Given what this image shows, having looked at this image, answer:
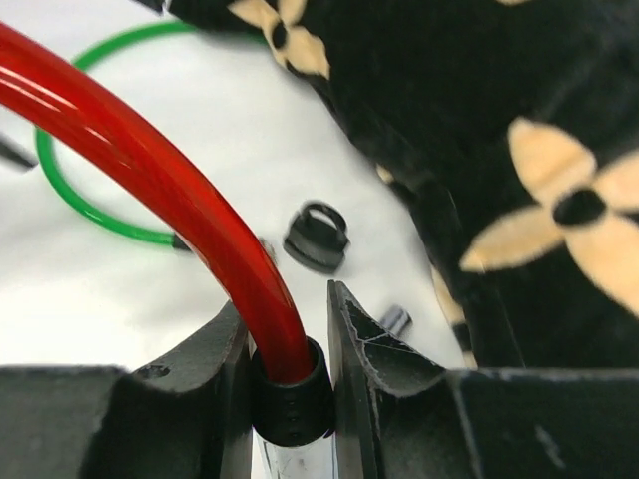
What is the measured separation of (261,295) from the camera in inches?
3.74

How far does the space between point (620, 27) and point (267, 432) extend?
34.4 cm

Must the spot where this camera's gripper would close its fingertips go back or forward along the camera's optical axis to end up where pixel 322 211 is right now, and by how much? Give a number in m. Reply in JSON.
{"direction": "forward", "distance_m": 0.185}

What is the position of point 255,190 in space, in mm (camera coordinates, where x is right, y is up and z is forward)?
(-65, 49, 430)

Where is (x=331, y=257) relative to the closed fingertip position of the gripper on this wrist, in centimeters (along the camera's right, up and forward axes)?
(1.9, 0.1, 22.4)

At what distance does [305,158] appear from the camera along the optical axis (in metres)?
0.456

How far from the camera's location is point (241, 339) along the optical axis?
3.67 inches

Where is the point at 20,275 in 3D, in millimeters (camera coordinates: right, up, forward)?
(-258, -31, 357)

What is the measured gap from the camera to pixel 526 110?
0.310 meters

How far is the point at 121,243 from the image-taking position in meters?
0.384

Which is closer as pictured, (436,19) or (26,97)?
(26,97)

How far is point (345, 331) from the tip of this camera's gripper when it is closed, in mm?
54

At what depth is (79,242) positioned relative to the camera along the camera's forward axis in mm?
378

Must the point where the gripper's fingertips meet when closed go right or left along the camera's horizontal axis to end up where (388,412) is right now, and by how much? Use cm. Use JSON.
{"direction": "right", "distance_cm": 1.6}

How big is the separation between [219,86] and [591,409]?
1.645ft

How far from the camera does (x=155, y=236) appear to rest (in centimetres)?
38.0

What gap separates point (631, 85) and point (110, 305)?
0.420 metres

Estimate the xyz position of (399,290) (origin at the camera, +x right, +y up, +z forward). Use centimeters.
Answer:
(7.5, -4.8, 40.7)

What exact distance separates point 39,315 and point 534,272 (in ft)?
1.279

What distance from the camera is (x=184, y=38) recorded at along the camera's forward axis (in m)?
0.503

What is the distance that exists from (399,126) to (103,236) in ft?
0.937

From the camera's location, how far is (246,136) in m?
0.456

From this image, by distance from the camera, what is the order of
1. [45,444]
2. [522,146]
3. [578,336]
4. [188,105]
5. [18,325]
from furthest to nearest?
[188,105]
[18,325]
[522,146]
[578,336]
[45,444]

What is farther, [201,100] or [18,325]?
[201,100]

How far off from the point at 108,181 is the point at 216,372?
1.292ft

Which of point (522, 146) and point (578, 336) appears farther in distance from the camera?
point (522, 146)

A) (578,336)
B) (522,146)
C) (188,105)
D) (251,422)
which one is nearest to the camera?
(251,422)
